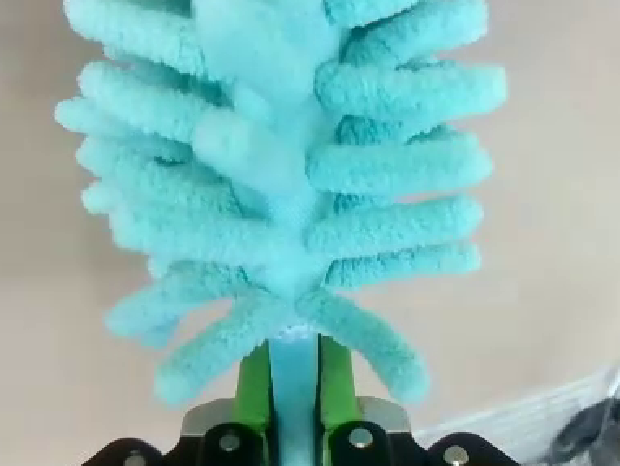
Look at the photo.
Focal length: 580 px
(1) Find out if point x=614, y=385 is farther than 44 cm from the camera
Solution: Yes
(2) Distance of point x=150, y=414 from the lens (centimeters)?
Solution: Roughly 24.4 cm
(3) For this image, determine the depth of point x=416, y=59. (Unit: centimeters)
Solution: Roughly 9.3 cm
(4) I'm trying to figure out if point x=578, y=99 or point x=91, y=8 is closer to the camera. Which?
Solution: Point x=91, y=8
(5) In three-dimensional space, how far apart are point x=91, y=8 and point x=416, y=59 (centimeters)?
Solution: Roughly 5.4 cm
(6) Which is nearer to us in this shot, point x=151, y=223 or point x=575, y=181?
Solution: Point x=151, y=223
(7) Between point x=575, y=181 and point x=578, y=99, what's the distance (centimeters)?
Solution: Roughly 4.8 cm
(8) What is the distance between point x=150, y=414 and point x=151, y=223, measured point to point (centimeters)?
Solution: Roughly 17.6 cm
